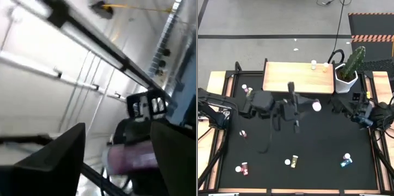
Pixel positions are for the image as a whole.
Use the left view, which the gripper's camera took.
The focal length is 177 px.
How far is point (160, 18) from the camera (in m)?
3.902
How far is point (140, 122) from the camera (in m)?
0.242
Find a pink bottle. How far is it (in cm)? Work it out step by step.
Pixel: (135, 158)
Edge pixels: (127, 145), (131, 173)
Size in pixels = sqrt((131 - 127)^2 + (173 - 145)^2) = 28 px
True size: about 2.6 cm
Depth = focal length * true size / size in pixels = 177 * 2.6 / 28 = 16.4 cm
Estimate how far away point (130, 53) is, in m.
3.527
